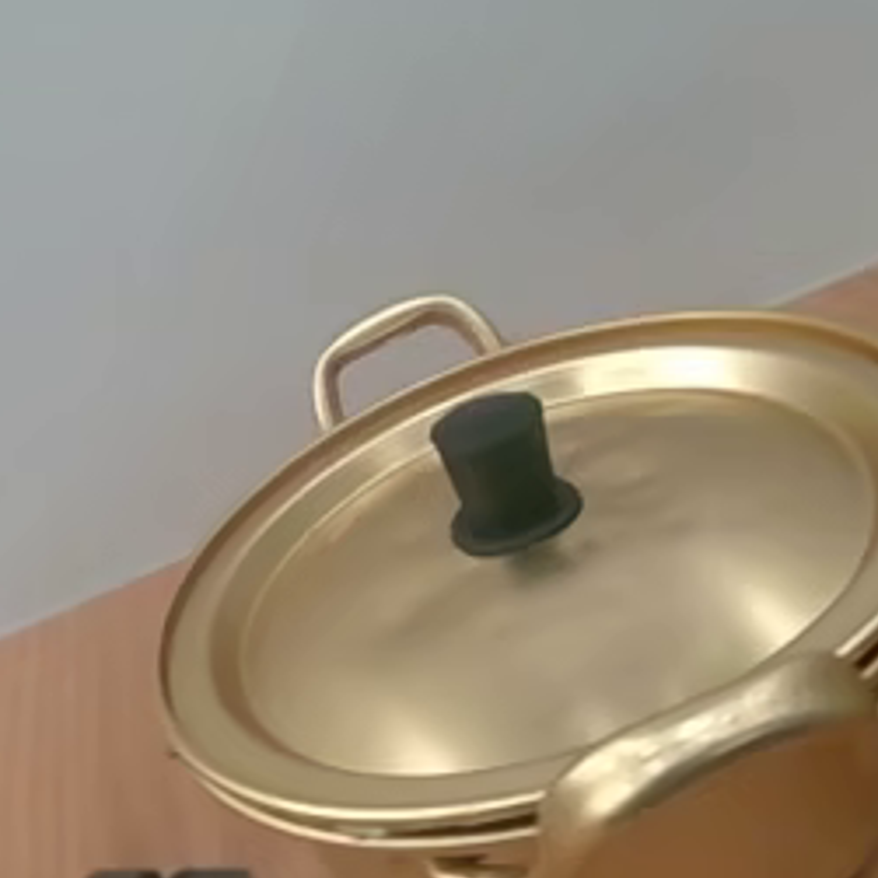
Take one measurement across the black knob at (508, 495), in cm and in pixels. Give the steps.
Actual size: about 3.2 cm
Edges: (476, 399), (527, 552)
Size in the image = sqrt((527 - 476)^2 + (552 - 399)^2) = 161 px
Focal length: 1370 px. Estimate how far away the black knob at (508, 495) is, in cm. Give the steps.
Depth = focal length * actual size / size in the image = 1370 * 3.2 / 161 = 27.2 cm
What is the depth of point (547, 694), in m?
0.241
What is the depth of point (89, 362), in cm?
46.0
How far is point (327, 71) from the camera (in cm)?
42.5
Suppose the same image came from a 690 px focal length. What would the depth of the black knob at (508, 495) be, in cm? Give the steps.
Depth = focal length * actual size / size in the image = 690 * 3.2 / 161 = 13.7 cm
